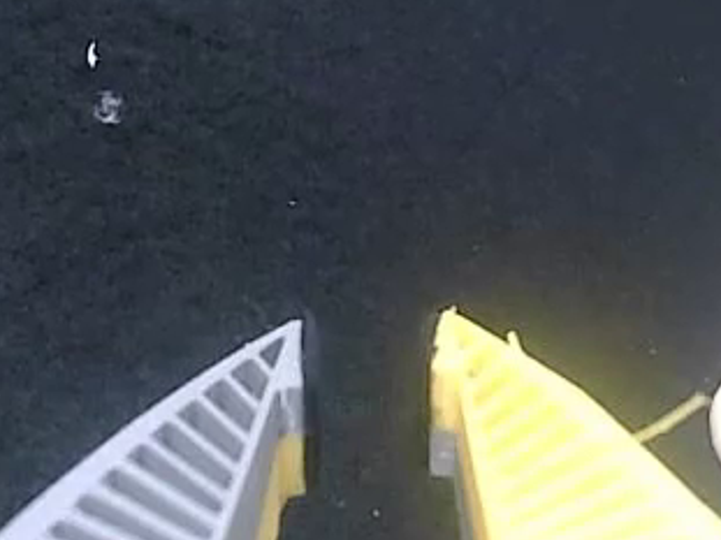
The surface at (x=22, y=38) has a depth from the camera of 25.4 centimeters.
Relative to the camera, the surface at (x=35, y=200) sits at a depth of 23.1 centimeters.
The surface at (x=63, y=52) sits 25.6 centimeters from the camera.
A straight line from the surface at (x=200, y=5) to the surface at (x=439, y=52) would be 7.2 centimeters long.
The camera depth at the surface at (x=692, y=103) is 34.3 centimeters.
Along the camera's viewing axis, the surface at (x=348, y=184) is 26.7 centimeters out.
